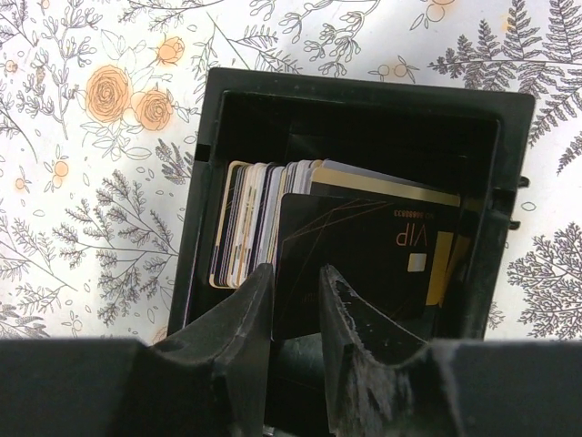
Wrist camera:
Compare the depth of the spot at (546, 253) and the spot at (327, 237); which is closer to the camera?
=> spot at (327, 237)
Depth to the spot at (382, 83), please. In inches, please.
=> 5.7
The spot at (327, 237) and the spot at (115, 257): distance in inches?
=> 7.3
